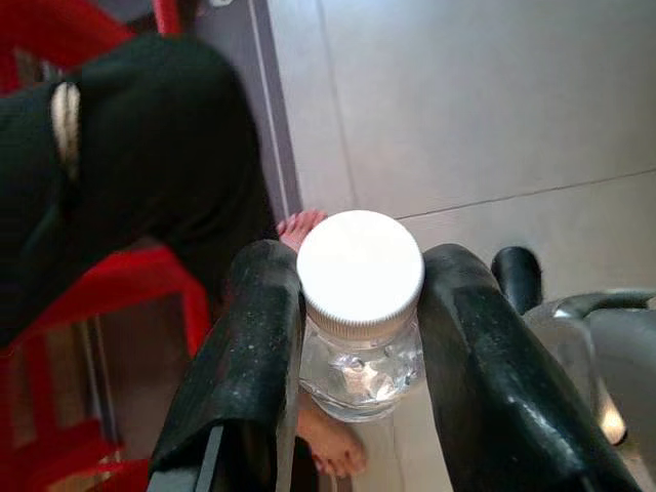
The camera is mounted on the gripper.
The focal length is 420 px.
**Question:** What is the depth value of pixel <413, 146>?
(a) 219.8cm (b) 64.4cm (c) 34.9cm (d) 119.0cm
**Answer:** (b)

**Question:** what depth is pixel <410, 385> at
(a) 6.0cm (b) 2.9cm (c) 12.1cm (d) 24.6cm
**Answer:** (c)

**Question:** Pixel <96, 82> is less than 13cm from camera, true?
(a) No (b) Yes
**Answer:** (a)

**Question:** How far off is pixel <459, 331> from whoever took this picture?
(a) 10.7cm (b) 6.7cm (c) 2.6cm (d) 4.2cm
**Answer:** (b)

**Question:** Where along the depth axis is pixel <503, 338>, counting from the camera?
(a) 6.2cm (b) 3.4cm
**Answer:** (a)

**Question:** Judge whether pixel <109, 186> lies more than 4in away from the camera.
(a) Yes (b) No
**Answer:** (a)

